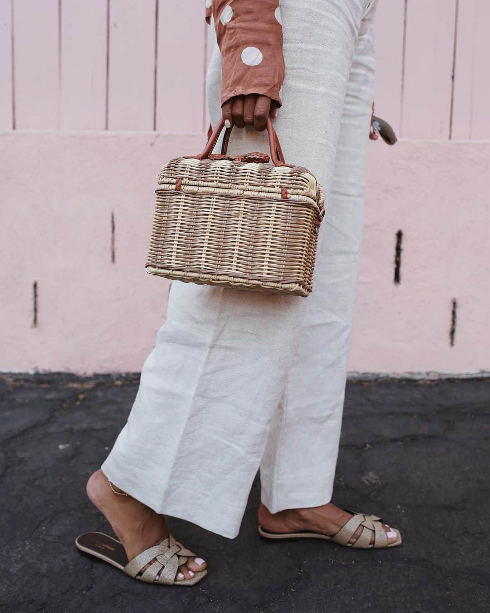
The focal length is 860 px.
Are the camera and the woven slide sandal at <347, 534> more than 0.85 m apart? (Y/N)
Y
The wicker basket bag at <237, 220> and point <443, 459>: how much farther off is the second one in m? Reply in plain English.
The depth of point <443, 459> exceeds that of the wicker basket bag at <237, 220> by 0.66 m.
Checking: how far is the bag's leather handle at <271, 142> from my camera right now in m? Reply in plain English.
As far as I can tell, the bag's leather handle at <271, 142> is 1.32 m from the camera.
